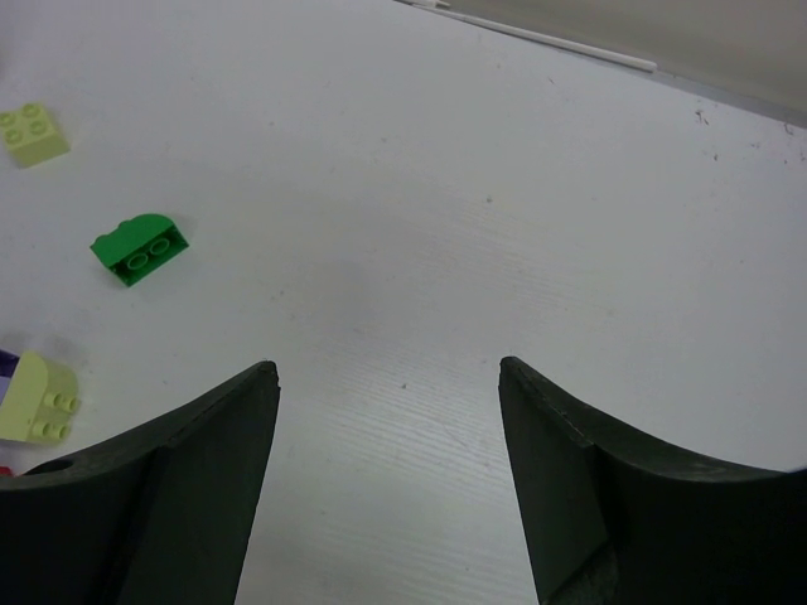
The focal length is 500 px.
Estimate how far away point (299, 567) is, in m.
0.28
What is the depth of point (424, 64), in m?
0.41
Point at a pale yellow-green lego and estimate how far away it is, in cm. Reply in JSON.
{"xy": [40, 402], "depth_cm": 26.4}
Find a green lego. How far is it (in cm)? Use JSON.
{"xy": [144, 242], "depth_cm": 30.2}
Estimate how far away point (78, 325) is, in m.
0.31
